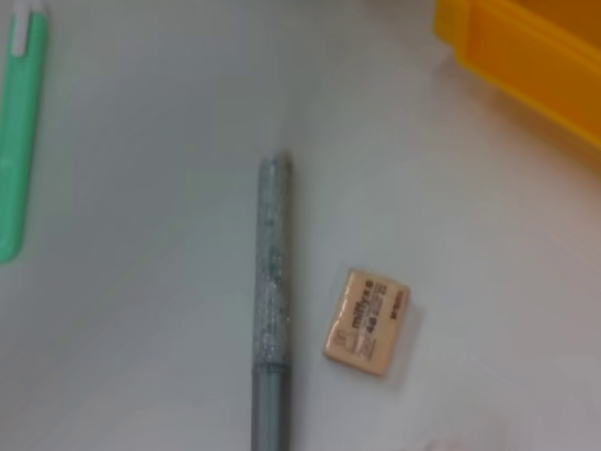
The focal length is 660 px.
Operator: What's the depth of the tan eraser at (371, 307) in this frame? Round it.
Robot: around 23 cm
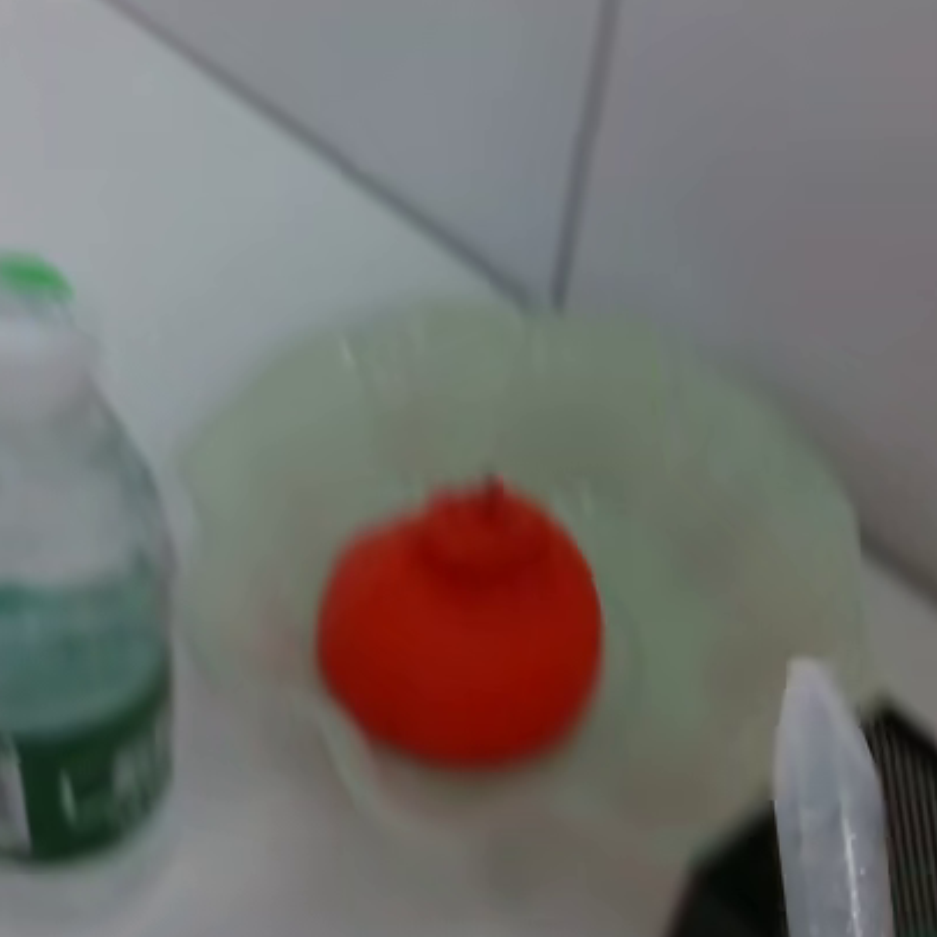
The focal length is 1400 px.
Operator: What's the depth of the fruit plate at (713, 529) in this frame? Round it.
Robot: around 48 cm
